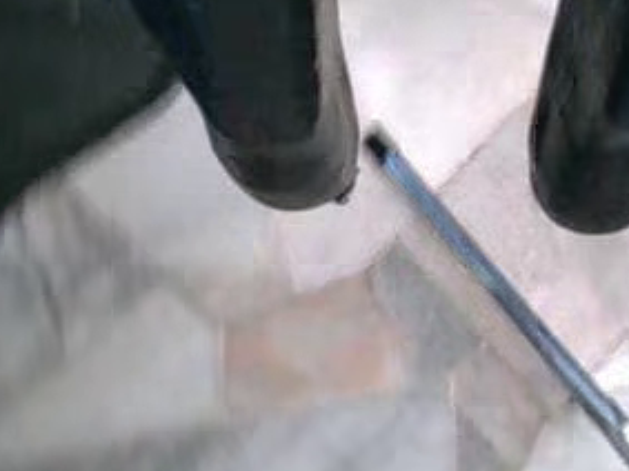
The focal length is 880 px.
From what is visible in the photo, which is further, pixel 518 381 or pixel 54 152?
pixel 518 381

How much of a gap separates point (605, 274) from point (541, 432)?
19.1cm

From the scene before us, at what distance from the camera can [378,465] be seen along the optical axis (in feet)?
3.023

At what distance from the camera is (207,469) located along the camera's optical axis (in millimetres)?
878

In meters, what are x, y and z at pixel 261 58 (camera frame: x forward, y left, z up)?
(0.067, 0.004, 0.013)

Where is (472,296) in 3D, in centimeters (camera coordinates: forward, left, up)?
(88.2, -16.0, -6.1)

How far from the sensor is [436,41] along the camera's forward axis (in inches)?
31.43

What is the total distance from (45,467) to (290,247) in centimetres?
30.7

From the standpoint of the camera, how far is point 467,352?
90.2 cm

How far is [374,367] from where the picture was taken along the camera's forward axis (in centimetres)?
88.2

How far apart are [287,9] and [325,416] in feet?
2.785

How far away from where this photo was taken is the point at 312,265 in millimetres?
834

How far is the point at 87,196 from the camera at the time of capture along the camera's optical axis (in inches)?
30.47

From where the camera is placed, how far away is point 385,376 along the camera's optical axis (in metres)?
0.889

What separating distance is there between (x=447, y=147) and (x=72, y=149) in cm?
51.2

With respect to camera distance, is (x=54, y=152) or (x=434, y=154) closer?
(x=54, y=152)

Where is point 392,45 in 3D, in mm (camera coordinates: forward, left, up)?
(792, -71, 172)

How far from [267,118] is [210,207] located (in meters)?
0.730

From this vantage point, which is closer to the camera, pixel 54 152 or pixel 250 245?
pixel 54 152

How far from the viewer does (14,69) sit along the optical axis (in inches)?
13.84

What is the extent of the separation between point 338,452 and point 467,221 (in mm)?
271
